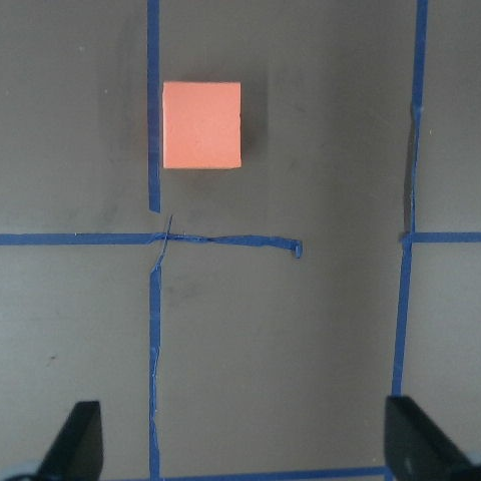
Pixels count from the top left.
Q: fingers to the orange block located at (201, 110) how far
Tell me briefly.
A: Around 238 millimetres to the orange block located at (201, 110).
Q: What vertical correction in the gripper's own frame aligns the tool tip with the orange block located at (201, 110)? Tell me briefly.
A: Shift 135 millimetres up.
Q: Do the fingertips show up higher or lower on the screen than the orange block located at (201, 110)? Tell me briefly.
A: The fingertips are lower in the picture.
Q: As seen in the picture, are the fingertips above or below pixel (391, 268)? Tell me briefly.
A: In the picture, the fingertips are below pixel (391, 268).
